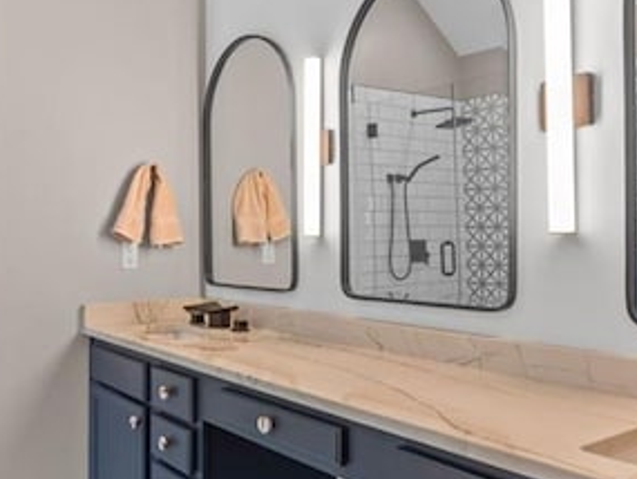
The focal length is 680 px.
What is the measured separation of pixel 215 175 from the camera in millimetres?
2852

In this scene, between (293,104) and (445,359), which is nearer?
(445,359)

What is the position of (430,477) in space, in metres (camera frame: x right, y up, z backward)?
(0.20, -0.45, -1.29)

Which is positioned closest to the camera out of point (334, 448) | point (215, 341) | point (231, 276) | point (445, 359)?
point (334, 448)

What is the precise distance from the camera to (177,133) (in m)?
2.87

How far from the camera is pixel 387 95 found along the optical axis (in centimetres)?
216

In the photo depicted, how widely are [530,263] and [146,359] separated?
1.22 metres

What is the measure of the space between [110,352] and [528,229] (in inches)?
58.9

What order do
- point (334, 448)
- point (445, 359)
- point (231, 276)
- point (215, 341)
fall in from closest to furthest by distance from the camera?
point (334, 448) < point (445, 359) < point (215, 341) < point (231, 276)

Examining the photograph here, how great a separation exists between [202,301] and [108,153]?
740 mm

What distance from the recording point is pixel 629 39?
1578 mm

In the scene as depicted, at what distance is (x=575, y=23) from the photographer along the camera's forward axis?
5.48ft

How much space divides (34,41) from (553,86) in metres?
1.85

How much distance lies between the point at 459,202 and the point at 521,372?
0.49 meters

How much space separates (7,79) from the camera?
240 cm

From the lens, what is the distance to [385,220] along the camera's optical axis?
217 centimetres

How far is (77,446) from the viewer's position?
8.41 ft

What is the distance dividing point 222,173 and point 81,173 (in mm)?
570

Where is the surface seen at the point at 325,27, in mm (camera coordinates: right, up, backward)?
(15, 726, -2358)

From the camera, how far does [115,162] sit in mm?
2685

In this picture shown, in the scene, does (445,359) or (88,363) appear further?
(88,363)

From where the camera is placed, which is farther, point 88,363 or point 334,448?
point 88,363

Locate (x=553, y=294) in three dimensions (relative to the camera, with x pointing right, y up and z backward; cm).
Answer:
(57, -14, -173)
